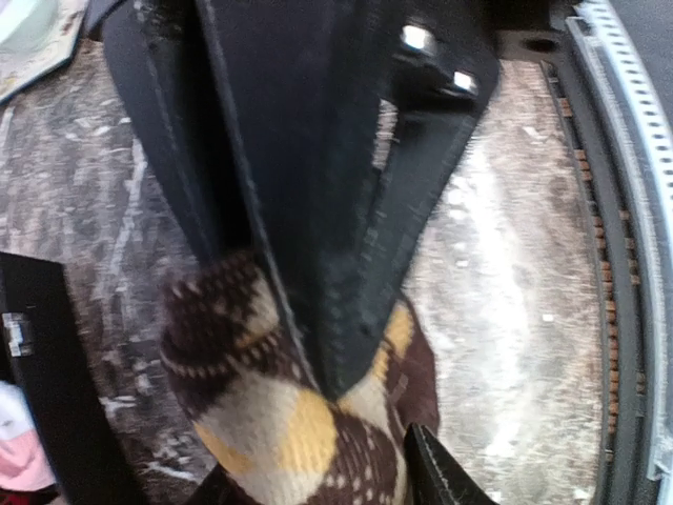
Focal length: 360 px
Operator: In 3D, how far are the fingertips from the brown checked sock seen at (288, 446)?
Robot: The gap is 4.7 centimeters.
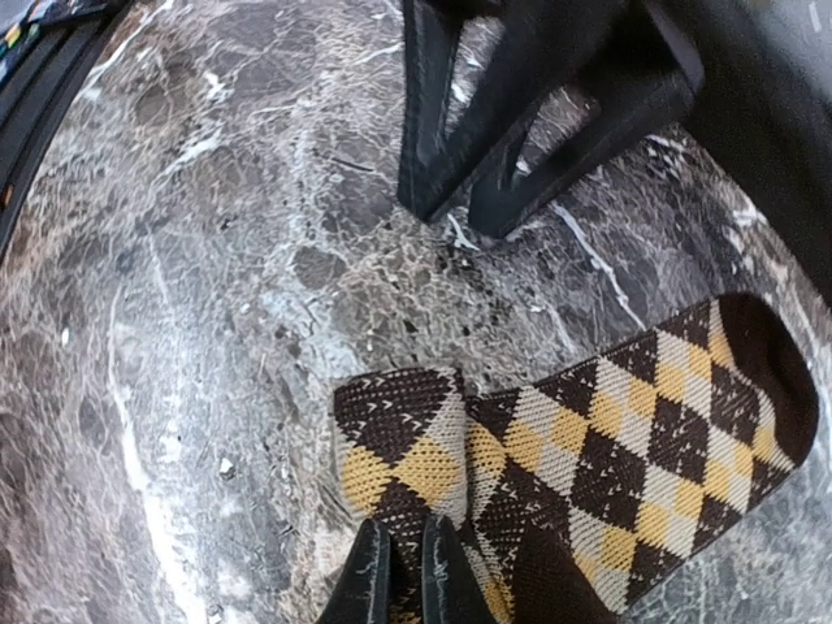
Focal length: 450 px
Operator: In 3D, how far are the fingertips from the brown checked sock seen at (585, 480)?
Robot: The gap is 5.4 centimeters.
